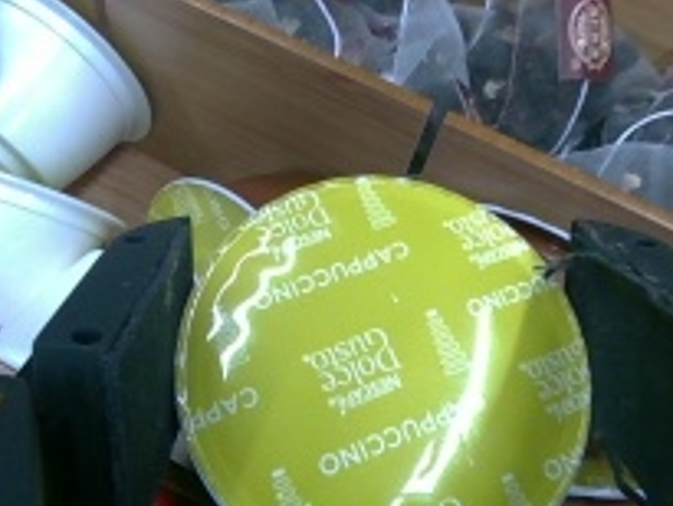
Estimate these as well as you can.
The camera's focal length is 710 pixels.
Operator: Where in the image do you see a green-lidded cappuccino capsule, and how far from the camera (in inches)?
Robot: (379, 376), 3.1 inches
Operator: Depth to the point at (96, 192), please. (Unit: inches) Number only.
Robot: 6.9
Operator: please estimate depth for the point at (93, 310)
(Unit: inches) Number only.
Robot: 2.8
